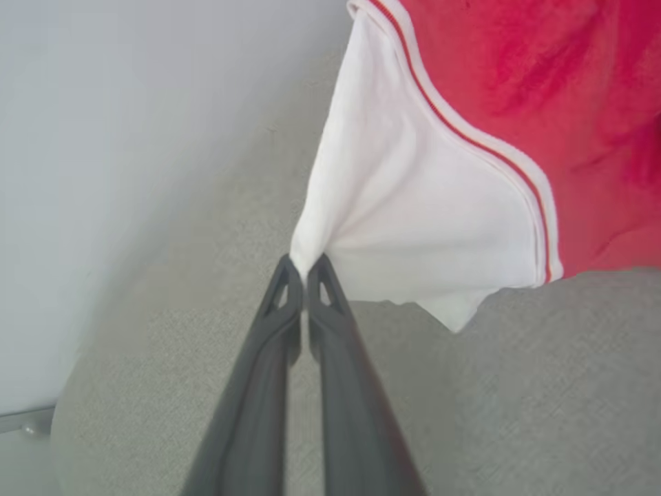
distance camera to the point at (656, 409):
0.196 m
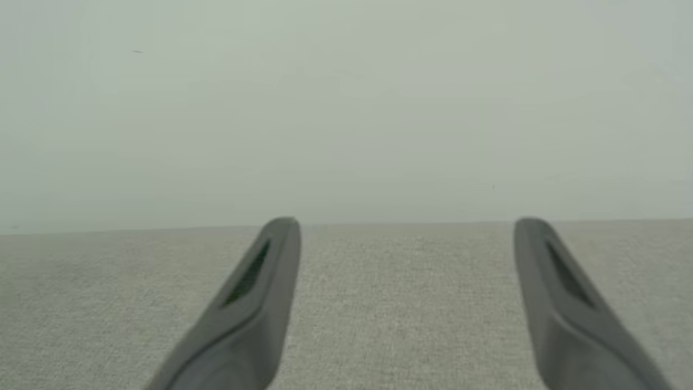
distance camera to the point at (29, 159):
0.773 m
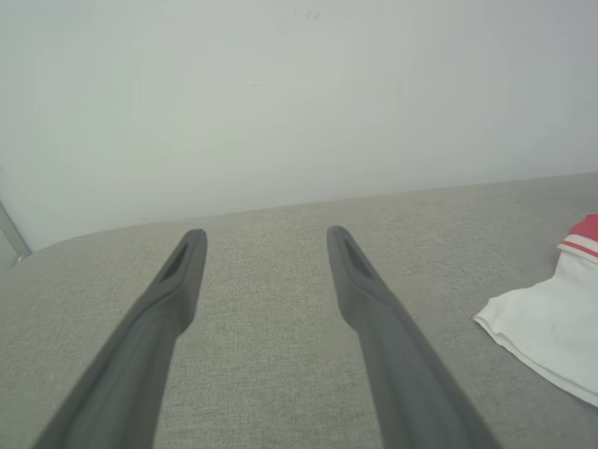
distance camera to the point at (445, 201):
0.424 m
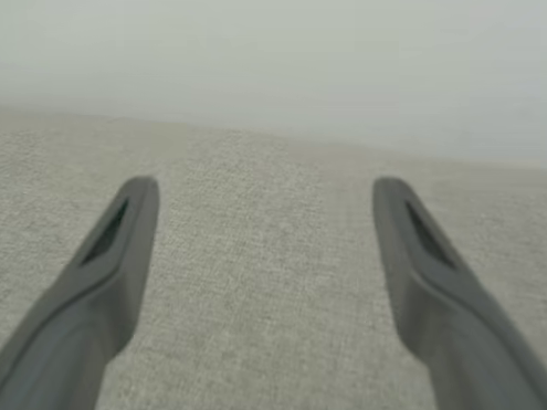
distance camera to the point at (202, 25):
0.513 m
